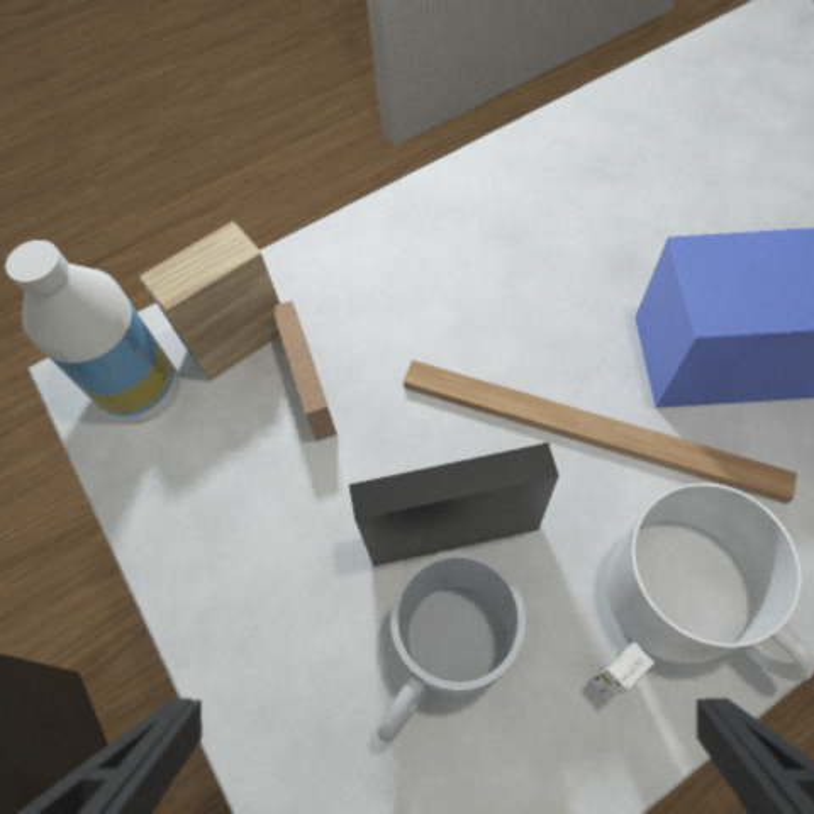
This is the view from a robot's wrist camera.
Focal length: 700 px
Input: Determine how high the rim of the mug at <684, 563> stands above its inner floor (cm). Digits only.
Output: 7.0
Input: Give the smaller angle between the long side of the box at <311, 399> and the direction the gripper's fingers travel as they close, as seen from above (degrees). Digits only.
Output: 70
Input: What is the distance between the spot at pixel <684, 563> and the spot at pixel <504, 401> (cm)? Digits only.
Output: 16.9
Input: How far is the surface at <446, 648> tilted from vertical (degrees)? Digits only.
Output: 90
